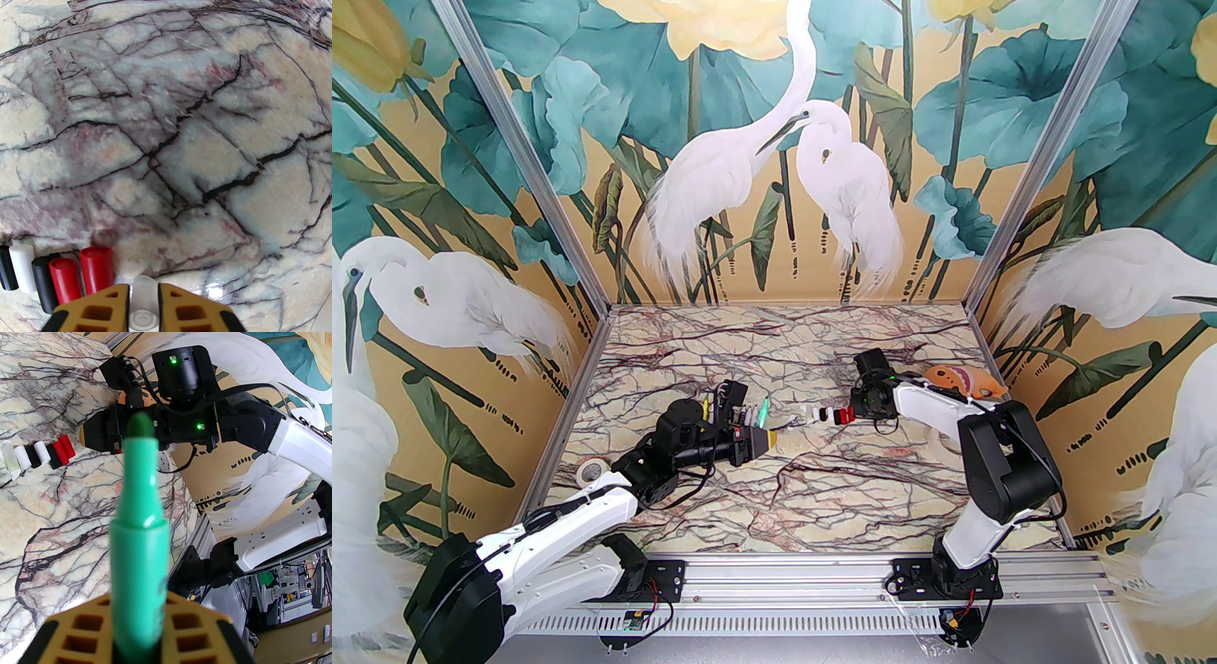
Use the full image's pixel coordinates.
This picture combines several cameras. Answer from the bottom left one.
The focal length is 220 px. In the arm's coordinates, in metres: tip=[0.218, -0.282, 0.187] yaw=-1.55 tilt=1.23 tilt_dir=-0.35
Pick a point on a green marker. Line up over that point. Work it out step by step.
Green marker: at (139, 513)
Where the gripper would land: (12, 595)
Error right in the picture ≈ -0.041 m (measured in the arm's xy plane; from this camera angle, the point appears right of the landing spot)
Error up in the picture ≈ 0.009 m
Picture right, in the arm's axes = (cos(yaw), sin(yaw)) = (cos(-1.55), sin(-1.55)) = (0.021, -1.000)
Picture up, in the arm's axes = (-sin(yaw), cos(yaw)) = (1.000, 0.021)
Move = error right · picture right + error up · picture up = -0.041 · (0.021, -1.000) + 0.009 · (1.000, 0.021) = (0.008, 0.041) m
Target = tip + move = (0.218, -0.282) + (0.008, 0.041) = (0.226, -0.241) m
Distance to move = √(0.008² + 0.041²) = 0.042 m
Lined up before moving (within 0.02 m)? 0.042 ≥ 0.02, so no
